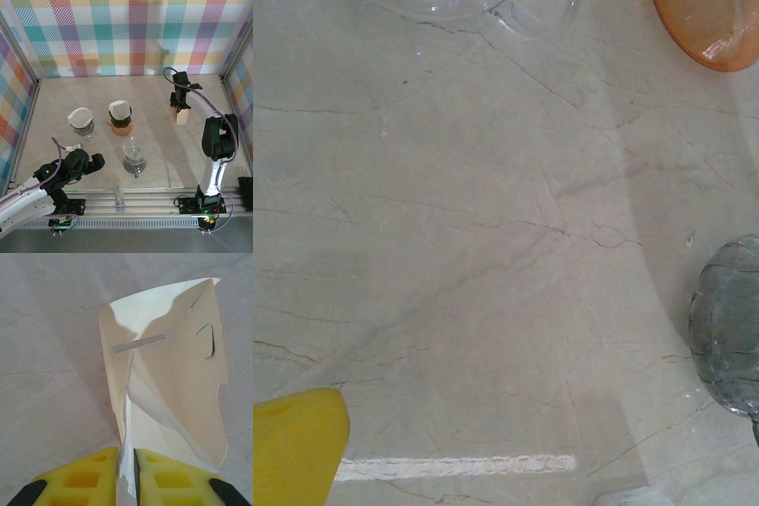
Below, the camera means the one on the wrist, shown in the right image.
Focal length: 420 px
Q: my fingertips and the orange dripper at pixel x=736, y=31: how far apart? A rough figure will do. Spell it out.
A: twenty-three centimetres
